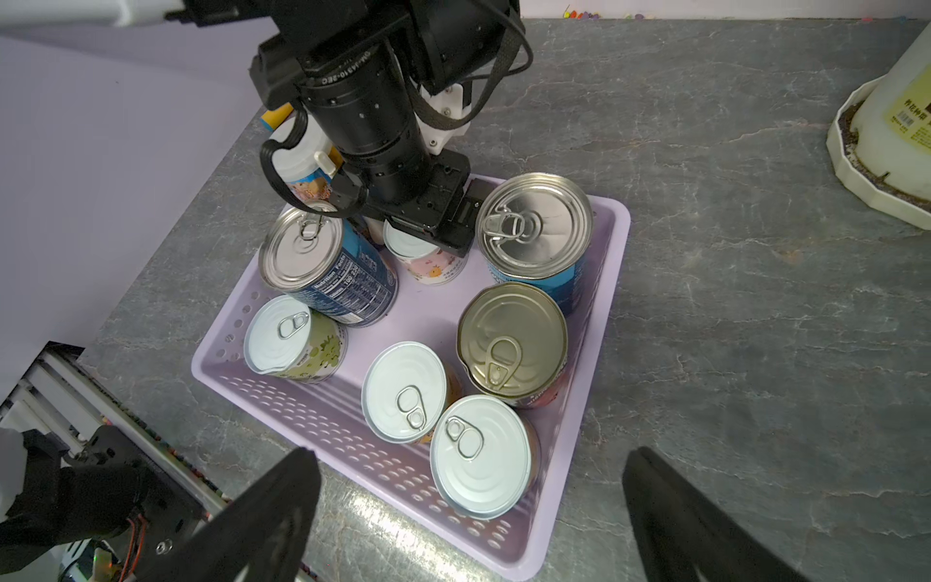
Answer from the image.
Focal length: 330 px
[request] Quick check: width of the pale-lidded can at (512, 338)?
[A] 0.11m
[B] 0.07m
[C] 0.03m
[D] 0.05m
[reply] B
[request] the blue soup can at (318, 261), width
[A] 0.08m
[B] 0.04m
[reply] A
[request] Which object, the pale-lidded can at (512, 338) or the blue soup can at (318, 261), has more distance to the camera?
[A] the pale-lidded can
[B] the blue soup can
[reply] B
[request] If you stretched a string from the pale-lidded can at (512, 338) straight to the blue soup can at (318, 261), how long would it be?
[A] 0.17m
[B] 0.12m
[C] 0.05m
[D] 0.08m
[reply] A
